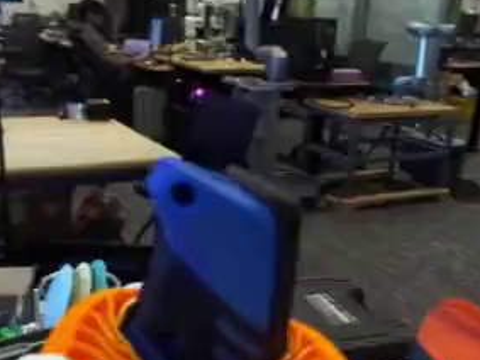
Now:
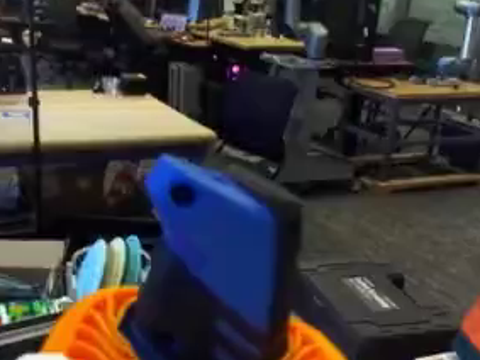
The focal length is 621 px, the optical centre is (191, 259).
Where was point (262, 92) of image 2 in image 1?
[225, 114]
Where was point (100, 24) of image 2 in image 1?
[64, 50]
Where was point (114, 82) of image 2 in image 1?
[79, 107]
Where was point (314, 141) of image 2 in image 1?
[279, 161]
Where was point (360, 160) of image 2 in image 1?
[324, 178]
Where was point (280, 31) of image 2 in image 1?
[241, 54]
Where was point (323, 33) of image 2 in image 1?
[282, 55]
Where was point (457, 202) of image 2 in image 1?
[419, 217]
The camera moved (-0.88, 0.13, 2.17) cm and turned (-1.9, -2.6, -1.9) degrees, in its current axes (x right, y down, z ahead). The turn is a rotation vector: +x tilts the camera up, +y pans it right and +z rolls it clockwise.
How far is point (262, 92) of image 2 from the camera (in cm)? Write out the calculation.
In image 1: (225, 114)
Lens distortion: small
Corrected for the turn = (225, 114) rotated by (1.9, 2.6, 1.9) degrees = (259, 93)
Disparity in x = 259 − 262 = -3 px, too small to triangulate
Depth ≈ 322.2 cm
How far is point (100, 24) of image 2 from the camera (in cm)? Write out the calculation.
In image 1: (64, 50)
Lens distortion: small
Corrected for the turn = (64, 50) rotated by (1.9, 2.6, 1.9) degrees = (99, 25)
Disparity in x = 99 − 100 = -1 px, too small to triangulate
Depth ≈ 453.7 cm
